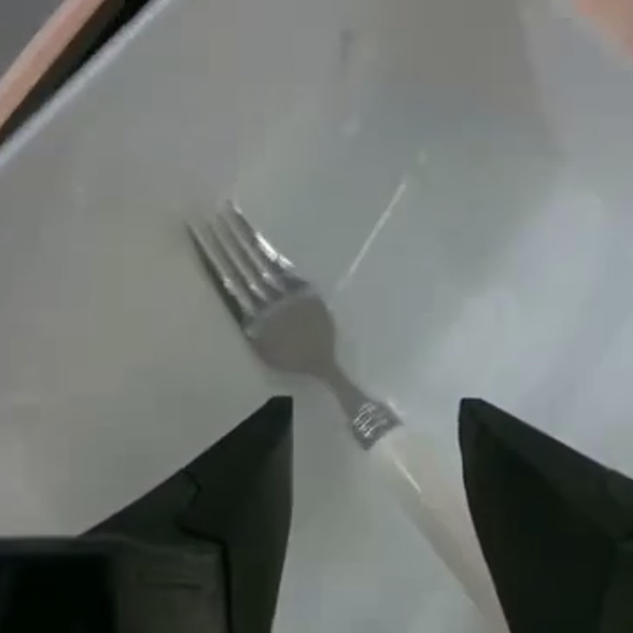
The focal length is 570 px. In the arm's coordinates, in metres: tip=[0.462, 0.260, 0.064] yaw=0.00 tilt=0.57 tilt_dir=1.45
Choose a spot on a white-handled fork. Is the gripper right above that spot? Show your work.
White-handled fork: at (294, 349)
Where the gripper would land: (348, 430)
Offset right in the picture ≈ -0.015 m
Offset up in the picture ≈ 0.024 m
Picture right, in the arm's axes = (cos(yaw), sin(yaw)) = (cos(0.00), sin(0.00)) = (1.000, 0.000)
Picture up, in the arm's axes = (-sin(yaw), cos(yaw)) = (0.000, 1.000)
Move = offset right * picture right + offset up * picture up = -0.015 * (1.000, 0.000) + 0.024 * (0.000, 1.000) = (-0.015, 0.024) m
Goal = tip + move = (0.462, 0.260) + (-0.015, 0.024) = (0.447, 0.284) m
Length of the move = sqrt((-0.015)^2 + 0.024^2) = 0.028 m
Lined up (within 0.02 m)? 0.028 >= 0.02, so no
